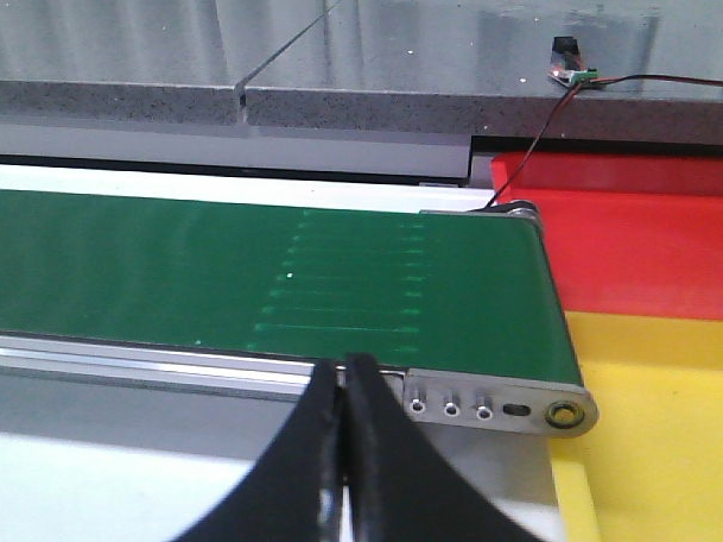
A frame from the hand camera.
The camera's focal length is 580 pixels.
For the TCP to aim directly at the yellow tray at <651, 435>, the required in-plane correction is 15.8 cm to the right and 12.7 cm down.
The distance separating the red tray at <641, 251> from the fingertips is 40.9 cm.
Depth-wise, along the approach, the yellow tray at <651, 435> lies in front of the fingers by 14.7 cm.
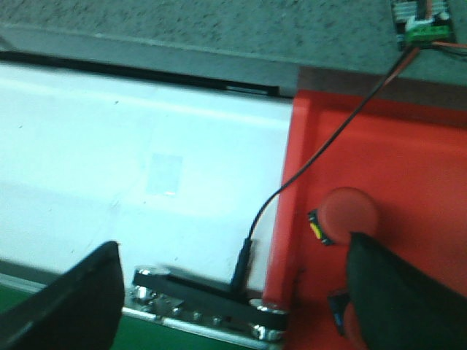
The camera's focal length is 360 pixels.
For the TCP to aim directly at the bracket at <205, 295>, the required in-plane correction is 2.0 cm to the left and 9.9 cm down.
The distance separating the red tray at <387, 160> from the fingertips is 23.2 cm.
Depth-wise, along the approach, the bracket at <205, 295> lies in front of the fingers by 10.2 cm.
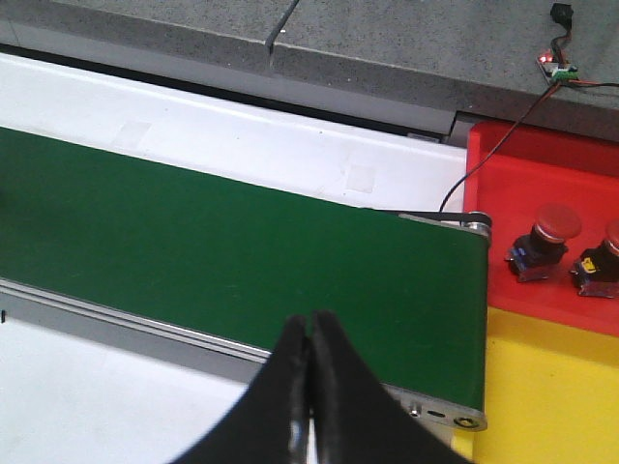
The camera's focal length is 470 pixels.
For the TCP to aim directly at the yellow plastic tray at <550, 386>, the required in-plane correction is 19.6 cm to the right and 19.0 cm down.
Depth-wise, along the approach, the yellow plastic tray at <550, 386> lies in front of the fingers by 21.5 cm.
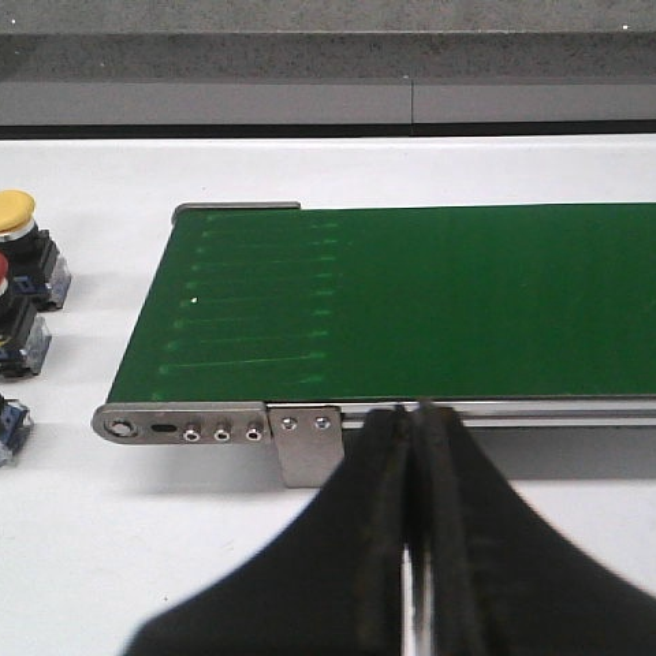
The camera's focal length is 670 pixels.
Depth-wise, along the approach, the belt at <518, 295> lies in front of the fingers by 24.5 cm.
